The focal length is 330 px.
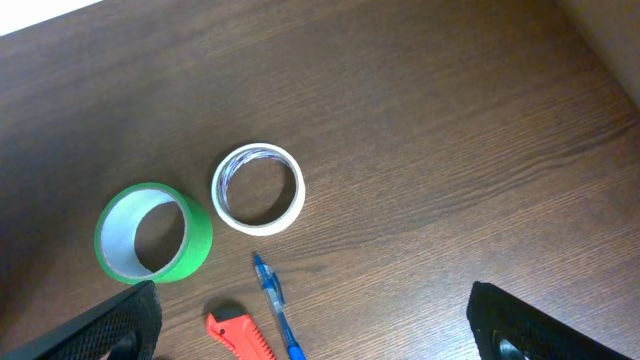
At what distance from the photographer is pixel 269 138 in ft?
1.162

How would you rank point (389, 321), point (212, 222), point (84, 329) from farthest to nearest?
point (212, 222)
point (389, 321)
point (84, 329)

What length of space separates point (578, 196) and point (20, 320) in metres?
0.563

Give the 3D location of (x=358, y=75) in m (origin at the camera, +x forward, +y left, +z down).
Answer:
(0.371, -0.047, -0.118)

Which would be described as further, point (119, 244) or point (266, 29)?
point (266, 29)

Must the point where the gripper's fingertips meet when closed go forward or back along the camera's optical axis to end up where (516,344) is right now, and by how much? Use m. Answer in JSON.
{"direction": "back", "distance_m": 0.021}

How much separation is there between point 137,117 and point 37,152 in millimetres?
119

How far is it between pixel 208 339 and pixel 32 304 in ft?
0.601

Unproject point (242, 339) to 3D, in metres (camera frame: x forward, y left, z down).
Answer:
(0.288, 0.067, 0.143)

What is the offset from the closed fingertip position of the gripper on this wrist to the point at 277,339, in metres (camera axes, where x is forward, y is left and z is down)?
(0.204, 0.036, 0.114)

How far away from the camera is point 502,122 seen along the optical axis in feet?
1.133

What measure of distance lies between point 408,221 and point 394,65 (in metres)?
0.180

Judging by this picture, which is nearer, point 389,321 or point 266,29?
point 389,321

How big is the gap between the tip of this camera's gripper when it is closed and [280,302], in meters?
0.227

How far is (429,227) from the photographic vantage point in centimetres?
31.9

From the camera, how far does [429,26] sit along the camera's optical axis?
1.260 ft

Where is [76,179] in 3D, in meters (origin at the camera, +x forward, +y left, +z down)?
(0.353, 0.265, 0.001)

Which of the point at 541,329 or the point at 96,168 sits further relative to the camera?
the point at 96,168

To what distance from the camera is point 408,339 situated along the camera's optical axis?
29.3 cm

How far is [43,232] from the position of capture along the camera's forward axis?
33.9 cm

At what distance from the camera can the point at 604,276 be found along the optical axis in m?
0.299

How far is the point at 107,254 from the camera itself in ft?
0.921

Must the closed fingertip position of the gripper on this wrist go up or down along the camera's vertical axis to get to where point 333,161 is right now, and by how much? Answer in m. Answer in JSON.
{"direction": "up", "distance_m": 0.053}

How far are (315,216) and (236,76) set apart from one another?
0.623 ft

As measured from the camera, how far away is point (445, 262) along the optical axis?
1.015ft

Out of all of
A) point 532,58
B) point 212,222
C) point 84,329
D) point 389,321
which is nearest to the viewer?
point 84,329

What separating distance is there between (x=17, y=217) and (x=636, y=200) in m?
0.635
